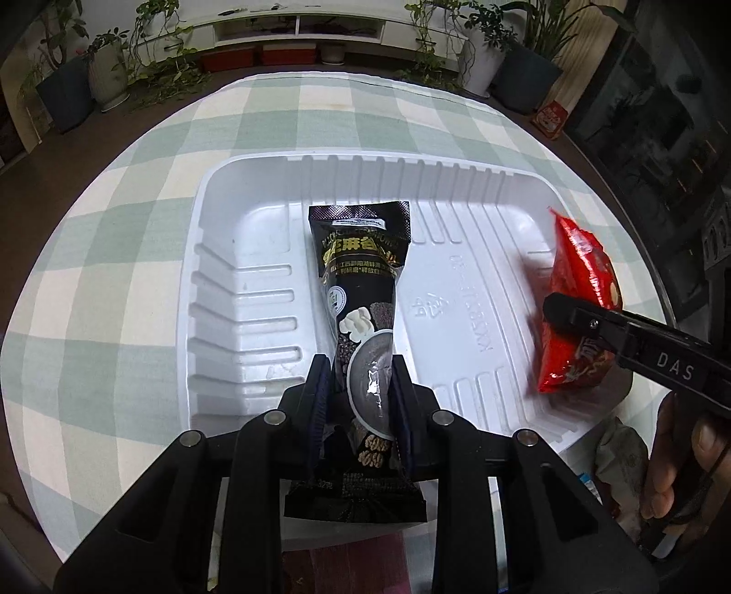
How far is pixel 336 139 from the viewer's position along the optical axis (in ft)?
0.742

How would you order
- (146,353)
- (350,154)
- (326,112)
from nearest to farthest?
(146,353) < (350,154) < (326,112)

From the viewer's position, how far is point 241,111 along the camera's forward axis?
23.2 centimetres

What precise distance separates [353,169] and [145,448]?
0.217m

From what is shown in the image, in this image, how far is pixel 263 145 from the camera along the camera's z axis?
0.691 ft

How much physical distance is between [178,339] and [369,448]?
3.53 inches

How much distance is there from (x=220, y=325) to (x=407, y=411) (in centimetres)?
9.7

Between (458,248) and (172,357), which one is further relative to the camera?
(458,248)

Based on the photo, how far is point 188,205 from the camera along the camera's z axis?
0.570 ft

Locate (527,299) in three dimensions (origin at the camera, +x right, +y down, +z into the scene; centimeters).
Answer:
(12.7, 0.5, 18.2)

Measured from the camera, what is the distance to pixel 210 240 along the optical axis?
13.7cm

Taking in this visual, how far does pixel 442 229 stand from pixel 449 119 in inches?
7.59

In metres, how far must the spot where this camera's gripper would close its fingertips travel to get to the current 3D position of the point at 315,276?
0.060

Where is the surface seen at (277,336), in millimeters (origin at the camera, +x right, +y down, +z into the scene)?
(-42, 22, 143)

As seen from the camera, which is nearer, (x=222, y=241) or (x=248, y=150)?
(x=222, y=241)

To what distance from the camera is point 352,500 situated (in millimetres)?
80

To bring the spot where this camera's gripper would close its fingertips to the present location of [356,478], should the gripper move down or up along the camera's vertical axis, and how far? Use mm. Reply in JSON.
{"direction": "down", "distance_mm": 32}

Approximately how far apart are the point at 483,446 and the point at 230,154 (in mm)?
256

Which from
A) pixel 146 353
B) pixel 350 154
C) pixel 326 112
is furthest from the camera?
pixel 326 112

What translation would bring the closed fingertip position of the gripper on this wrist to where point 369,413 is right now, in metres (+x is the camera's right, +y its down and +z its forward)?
(0.005, 0.010, -0.031)

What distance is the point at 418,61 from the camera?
4.612 ft

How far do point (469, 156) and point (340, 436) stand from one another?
27.7 centimetres

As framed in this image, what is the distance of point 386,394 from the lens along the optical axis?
0.103 m

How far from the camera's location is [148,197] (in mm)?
171

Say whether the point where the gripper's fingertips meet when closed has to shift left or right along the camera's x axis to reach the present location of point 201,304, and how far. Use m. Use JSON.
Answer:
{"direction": "left", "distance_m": 0.073}

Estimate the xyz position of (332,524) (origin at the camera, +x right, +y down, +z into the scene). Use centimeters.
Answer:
(-1.0, 9.5, 8.6)

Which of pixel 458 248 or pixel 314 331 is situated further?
pixel 458 248
